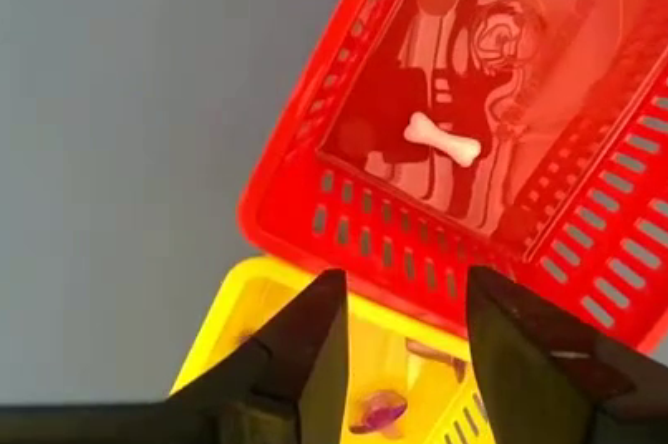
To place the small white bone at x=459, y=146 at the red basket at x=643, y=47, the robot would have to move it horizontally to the right in the image.
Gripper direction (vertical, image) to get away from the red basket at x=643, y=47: down.
